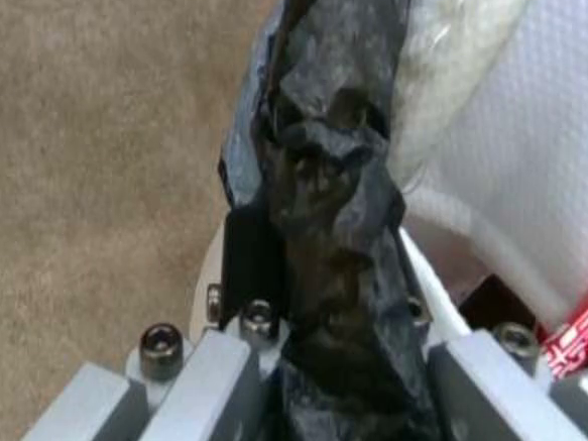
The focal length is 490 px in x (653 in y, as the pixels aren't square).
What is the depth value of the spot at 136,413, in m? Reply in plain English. The spot at 136,413 has a depth from the camera of 0.082 m.
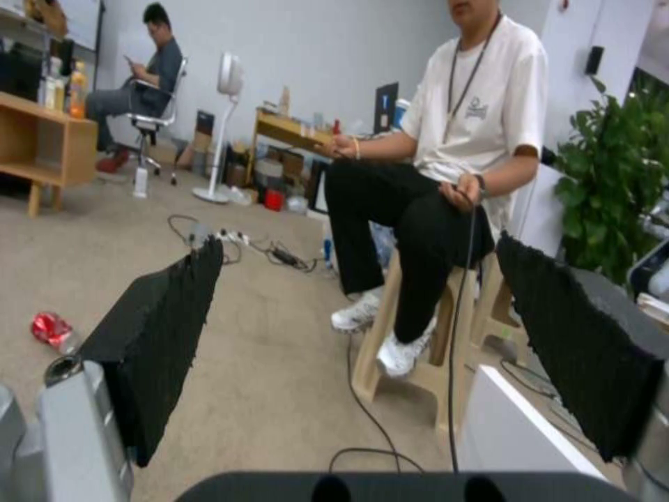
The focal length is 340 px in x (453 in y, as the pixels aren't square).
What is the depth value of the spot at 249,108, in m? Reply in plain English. The spot at 249,108 has a depth from the camera of 4.489 m.
